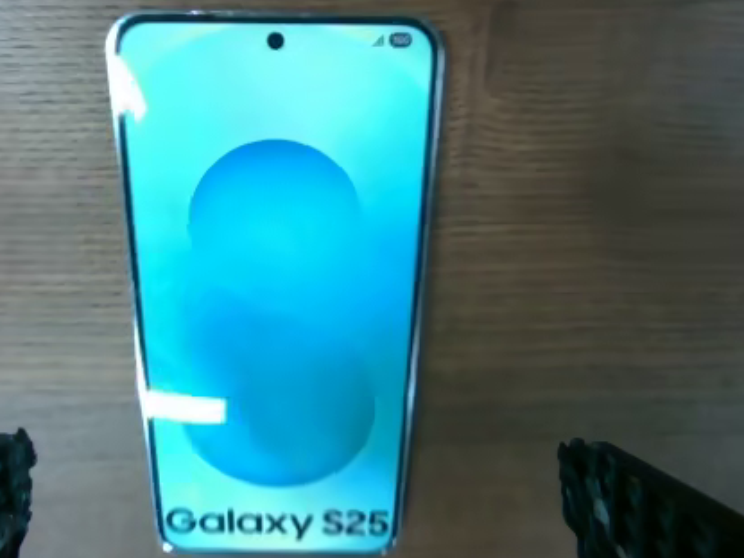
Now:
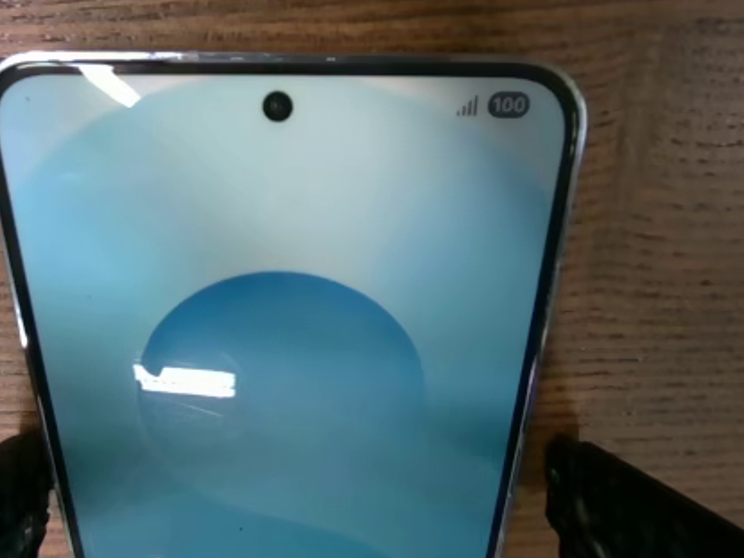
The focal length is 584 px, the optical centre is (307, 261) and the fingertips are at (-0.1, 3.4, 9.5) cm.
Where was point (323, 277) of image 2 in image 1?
[301, 142]
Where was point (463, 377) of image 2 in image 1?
[384, 207]
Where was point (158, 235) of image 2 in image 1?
[206, 118]
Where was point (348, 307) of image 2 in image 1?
[315, 161]
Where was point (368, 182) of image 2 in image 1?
[324, 84]
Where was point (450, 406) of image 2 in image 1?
[376, 223]
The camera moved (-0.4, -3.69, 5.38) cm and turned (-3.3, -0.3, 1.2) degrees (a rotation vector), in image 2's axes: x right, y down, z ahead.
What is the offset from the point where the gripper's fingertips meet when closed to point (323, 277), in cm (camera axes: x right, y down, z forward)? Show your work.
Match in image 1: (301, 142)
Lens distortion: small
Without the rotation = (301, 142) rotated by (3.3, 0.3, -1.2) degrees = (301, 107)
Parallax in y = 107 - 277 = -170 px
Pixels from centre = 107 - 261 = -154 px
Depth = (focal length × move down - pixels from centre × move ahead) / parallax = (584 × (-3.69) - (-154) × 5.38) / (-170) = (-2154.96 - (-828.52)) / (-170) = -1326.44 / (-170) = 7.8 cm
Right of the camera = (x - centre x) × depth / focal length = (323 - 307) × 7.8 / 584 = 0.2 cm
Down from the camera = (y - centre y) × depth / focal length = (277 - 261) × 7.8 / 584 = 0.2 cm
From the fingertips = (right, down, depth) - fingertips = (0.2, 0.2, 7.8) - (-0.1, 3.4, 9.5) = (0.3, -3.2, -1.7) cm
Between the fingers? no
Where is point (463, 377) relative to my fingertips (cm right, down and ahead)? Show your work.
Match in image 1: (384, 207)
Lens distortion: small
Without the rotation = (384, 207) rotated by (3.3, 0.3, -1.2) degrees = (386, 171)
Parallax in y = 171 - 377 = -206 px
Pixels from centre = 171 - 261 = -90 px
Depth = (focal length × move down - pixels from centre × move ahead) / parallax = (584 × (-3.69) - (-90) × 5.38) / (-206) = (-2154.96 - (-484.2)) / (-206) = -1670.76 / (-206) = 8.1 cm
Right of the camera = (x - centre x) × depth / focal length = (463 - 307) × 8.1 / 584 = 2.2 cm
Down from the camera = (y - centre y) × depth / focal length = (377 - 261) × 8.1 / 584 = 1.6 cm
From the fingertips = (right, down, depth) - fingertips = (2.2, 1.6, 8.1) - (-0.1, 3.4, 9.5) = (2.3, -1.8, -1.4) cm
Between the fingers? no
